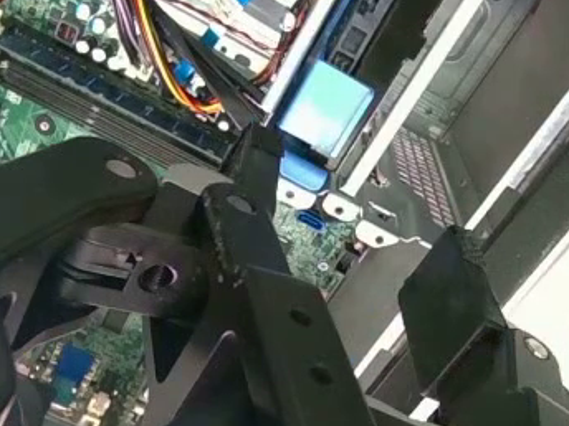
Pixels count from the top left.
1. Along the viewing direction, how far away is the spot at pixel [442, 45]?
8.0 in
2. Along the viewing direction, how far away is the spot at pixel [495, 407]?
4.1 in
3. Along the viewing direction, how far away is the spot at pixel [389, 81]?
8.4 in
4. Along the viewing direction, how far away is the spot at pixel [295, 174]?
8.7 in
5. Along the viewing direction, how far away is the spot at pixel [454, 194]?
11.6 in
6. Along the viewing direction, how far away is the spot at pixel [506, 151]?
10.6 in
